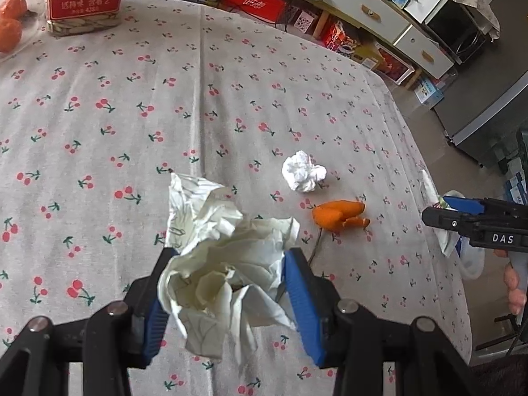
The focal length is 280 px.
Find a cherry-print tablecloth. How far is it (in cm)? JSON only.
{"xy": [41, 174], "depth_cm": 16.4}
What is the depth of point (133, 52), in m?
0.25
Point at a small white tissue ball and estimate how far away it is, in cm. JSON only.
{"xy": [303, 172], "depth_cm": 23.2}
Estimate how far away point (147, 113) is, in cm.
22.0
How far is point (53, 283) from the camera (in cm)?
13.7
